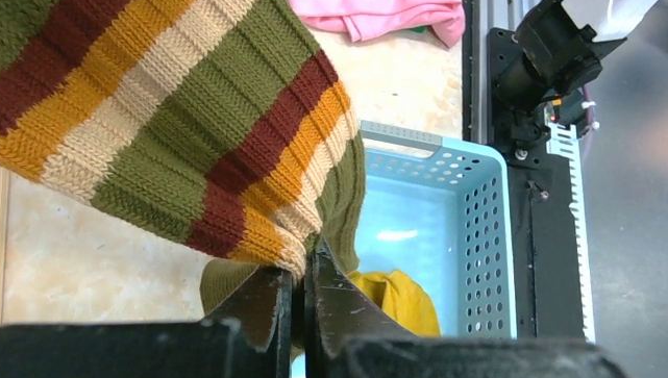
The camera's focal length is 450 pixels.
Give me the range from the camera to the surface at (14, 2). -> 8.2 centimeters
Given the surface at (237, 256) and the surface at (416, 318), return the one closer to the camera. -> the surface at (237, 256)
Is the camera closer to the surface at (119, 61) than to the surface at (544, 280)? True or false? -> true
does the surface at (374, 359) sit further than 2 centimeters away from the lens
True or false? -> true
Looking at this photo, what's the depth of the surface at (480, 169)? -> 45.6 centimeters
